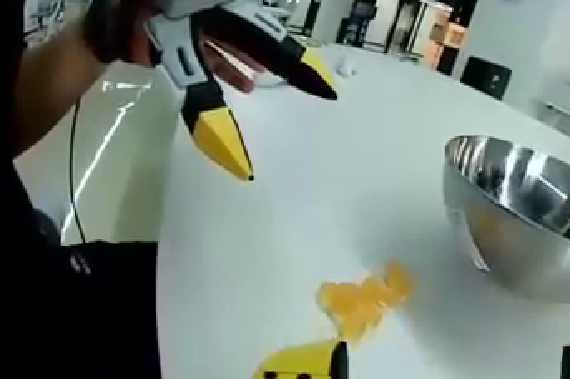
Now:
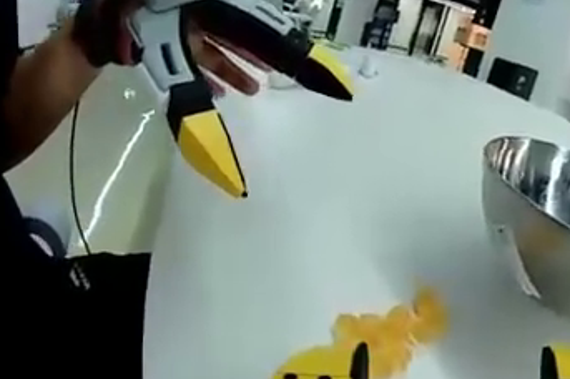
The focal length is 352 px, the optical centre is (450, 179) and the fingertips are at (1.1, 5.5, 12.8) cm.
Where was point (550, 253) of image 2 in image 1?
[500, 235]
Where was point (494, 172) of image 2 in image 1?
[453, 167]
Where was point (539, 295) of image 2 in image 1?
[489, 269]
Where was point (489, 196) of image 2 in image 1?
[448, 187]
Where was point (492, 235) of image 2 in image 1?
[450, 218]
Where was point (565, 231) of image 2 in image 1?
[515, 218]
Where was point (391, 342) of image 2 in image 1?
[365, 306]
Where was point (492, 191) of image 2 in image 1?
[451, 183]
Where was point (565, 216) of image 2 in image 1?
[519, 207]
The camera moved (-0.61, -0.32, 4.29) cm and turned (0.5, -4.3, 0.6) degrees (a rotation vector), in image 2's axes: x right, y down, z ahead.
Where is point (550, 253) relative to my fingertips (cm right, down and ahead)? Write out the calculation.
In image 1: (500, 235)
Lens distortion: too large to triangulate
Estimated depth ≈ 16.6 cm
Right of the camera ≈ 5.0 cm
Down from the camera ≈ 3.7 cm
From the fingertips = (right, down, depth) - fingertips = (5.0, 3.7, 16.6) - (1.1, 5.5, 12.8) = (3.9, -1.8, 3.8) cm
Would closing now pinch that exact spot? no
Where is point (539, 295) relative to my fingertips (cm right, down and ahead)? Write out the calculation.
In image 1: (489, 269)
Lens distortion: too large to triangulate
Estimated depth ≈ 19.3 cm
Right of the camera ≈ 5.2 cm
Down from the camera ≈ 6.8 cm
From the fingertips = (right, down, depth) - fingertips = (5.2, 6.8, 19.3) - (1.1, 5.5, 12.8) = (4.1, 1.3, 6.5) cm
Would closing now pinch that exact spot? no
